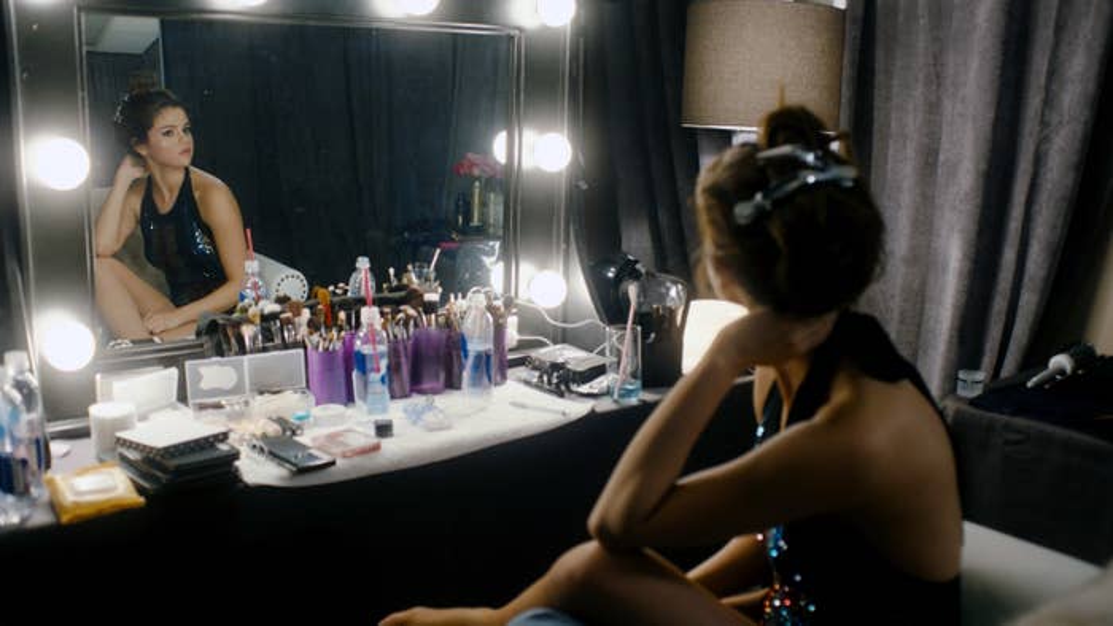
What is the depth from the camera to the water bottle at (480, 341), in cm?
190.0
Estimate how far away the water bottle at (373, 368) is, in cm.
176.5
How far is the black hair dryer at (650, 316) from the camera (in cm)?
198.0
